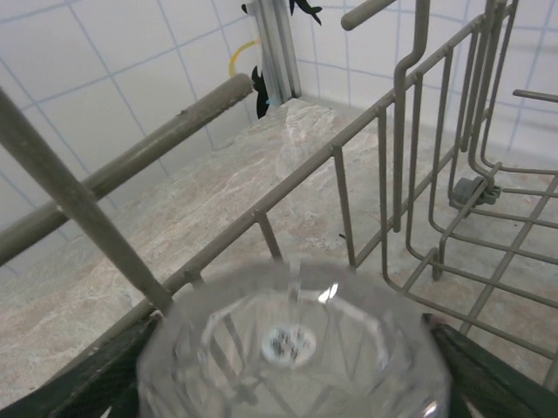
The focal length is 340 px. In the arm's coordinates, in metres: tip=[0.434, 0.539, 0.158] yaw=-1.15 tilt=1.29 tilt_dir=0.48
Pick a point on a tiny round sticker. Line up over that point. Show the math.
Tiny round sticker: pixel (289, 344)
Spot straight below the gripper: (295, 348)
Offset right in the picture ~ -0.001 m
Offset up in the picture ~ 0.002 m
Picture right, in the arm's axes = (cos(yaw), sin(yaw)) = (cos(-1.15), sin(-1.15)) = (0.408, -0.913)
Picture up, in the arm's axes = (-sin(yaw), cos(yaw)) = (0.913, 0.408)
Move = offset right * picture right + offset up * picture up = -0.001 * (0.408, -0.913) + 0.002 * (0.913, 0.408) = (0.001, 0.002) m
Goal = tip + move = (0.434, 0.539) + (0.001, 0.002) = (0.435, 0.541) m
Distance to move = sqrt(0.001**2 + 0.002**2) = 0.002 m
Already lined up (within 0.02 m)? 0.002 < 0.02, so yes
